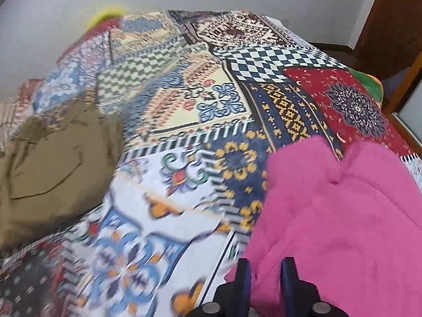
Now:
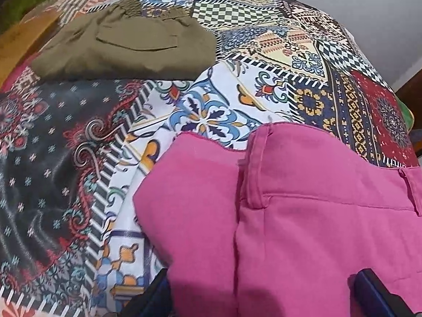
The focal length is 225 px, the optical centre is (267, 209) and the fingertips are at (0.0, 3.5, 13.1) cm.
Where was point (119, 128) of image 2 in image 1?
[69, 299]
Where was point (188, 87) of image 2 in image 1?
[100, 223]
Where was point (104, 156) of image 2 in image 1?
out of view
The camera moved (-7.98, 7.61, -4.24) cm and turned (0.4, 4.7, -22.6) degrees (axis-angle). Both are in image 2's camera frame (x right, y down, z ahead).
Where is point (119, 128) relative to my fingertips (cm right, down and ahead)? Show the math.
In image 1: (69, 299)
Lens distortion: too large to triangulate
Depth by eye ≈ 15.6 cm
Right of the camera ≈ -12.9 cm
Down from the camera ≈ -7.1 cm
Offset = (right, down, depth) − fingertips = (-12.9, -7.1, 15.6) − (0.0, 3.5, 13.1) = (-12.9, -10.6, 2.5) cm
Would closing now pinch that exact spot? no
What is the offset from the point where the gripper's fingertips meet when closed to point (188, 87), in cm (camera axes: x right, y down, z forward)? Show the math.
In image 1: (100, 223)
Lens distortion: too large to triangulate
Depth by eye ≈ 21.4 cm
Right of the camera ≈ -8.8 cm
Down from the camera ≈ -13.7 cm
Offset = (right, down, depth) − fingertips = (-8.8, -13.7, 21.4) − (0.0, 3.5, 13.1) = (-8.8, -17.2, 8.3) cm
Would closing now pinch that exact spot? no
